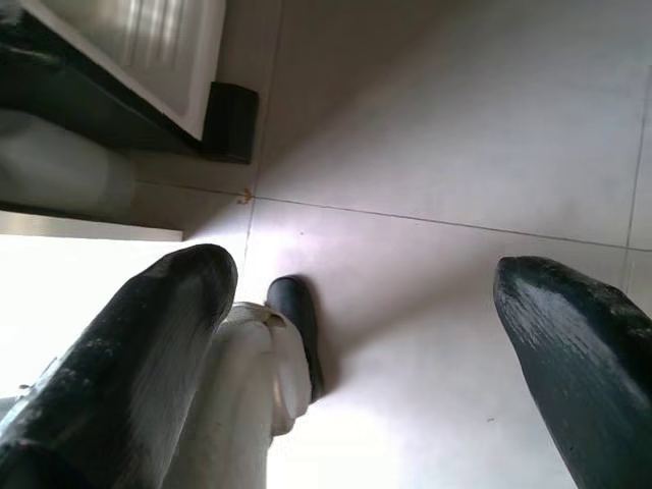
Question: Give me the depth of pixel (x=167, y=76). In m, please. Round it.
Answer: 0.52 m.

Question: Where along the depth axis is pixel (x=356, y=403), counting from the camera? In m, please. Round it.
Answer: 0.62 m.

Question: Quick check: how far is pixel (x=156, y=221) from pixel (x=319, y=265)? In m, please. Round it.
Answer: 0.26 m.

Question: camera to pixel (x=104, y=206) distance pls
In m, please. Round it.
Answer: 0.56 m.

